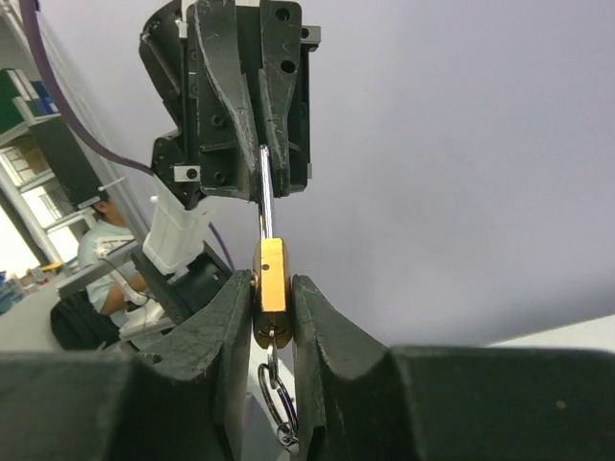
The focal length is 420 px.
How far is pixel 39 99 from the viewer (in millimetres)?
2365

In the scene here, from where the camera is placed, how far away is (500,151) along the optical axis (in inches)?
26.84

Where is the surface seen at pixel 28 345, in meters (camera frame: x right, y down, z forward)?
(-1.551, 0.639, 2.204)

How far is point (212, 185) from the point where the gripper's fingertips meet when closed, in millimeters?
89

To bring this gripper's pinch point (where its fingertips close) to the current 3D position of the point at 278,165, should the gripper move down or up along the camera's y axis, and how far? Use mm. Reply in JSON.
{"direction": "up", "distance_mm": 43}

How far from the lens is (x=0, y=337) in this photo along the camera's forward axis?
209.5 centimetres

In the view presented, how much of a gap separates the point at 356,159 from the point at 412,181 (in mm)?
102

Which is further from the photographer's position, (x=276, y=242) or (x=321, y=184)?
(x=321, y=184)

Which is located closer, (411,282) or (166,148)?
(166,148)

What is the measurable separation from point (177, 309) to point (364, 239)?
0.37 metres

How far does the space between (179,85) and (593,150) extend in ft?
2.12

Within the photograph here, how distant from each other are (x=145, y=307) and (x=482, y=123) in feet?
4.07

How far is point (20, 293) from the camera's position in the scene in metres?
2.38

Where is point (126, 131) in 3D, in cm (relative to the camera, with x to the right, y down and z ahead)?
(-32.4, -17.8, 72.5)

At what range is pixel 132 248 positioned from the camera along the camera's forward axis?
3.237 feet

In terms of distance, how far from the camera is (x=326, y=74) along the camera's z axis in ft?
2.19

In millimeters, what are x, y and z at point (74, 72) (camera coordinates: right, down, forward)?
(-405, -275, 696)

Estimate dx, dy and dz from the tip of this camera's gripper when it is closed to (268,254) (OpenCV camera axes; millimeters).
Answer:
(0, -11, -16)

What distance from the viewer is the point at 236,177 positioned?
210mm

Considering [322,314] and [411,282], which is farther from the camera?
[411,282]

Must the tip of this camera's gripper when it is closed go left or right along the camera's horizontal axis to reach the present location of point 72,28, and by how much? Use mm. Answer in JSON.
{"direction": "left", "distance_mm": 381}

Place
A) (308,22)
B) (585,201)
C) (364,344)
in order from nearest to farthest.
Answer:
(364,344), (308,22), (585,201)

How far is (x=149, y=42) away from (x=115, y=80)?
470 mm

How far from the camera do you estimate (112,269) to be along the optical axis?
99.8 centimetres

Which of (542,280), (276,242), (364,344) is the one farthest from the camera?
(542,280)

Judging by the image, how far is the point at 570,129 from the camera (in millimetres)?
658

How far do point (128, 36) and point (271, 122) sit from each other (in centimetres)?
62.0
